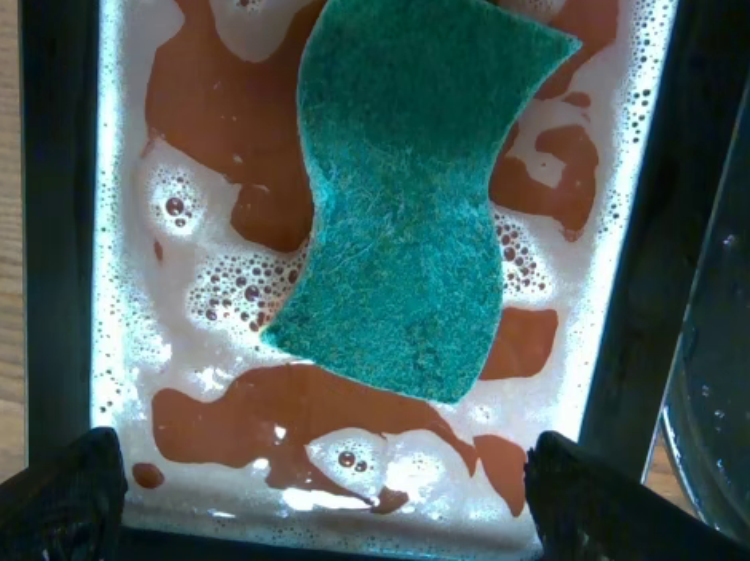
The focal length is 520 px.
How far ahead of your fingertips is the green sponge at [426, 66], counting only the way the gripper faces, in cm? 7.9
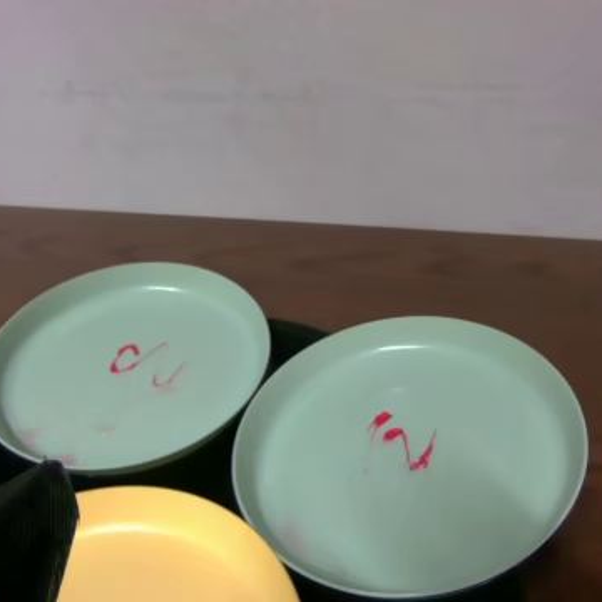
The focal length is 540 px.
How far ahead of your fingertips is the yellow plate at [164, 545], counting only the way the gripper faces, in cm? 11.8
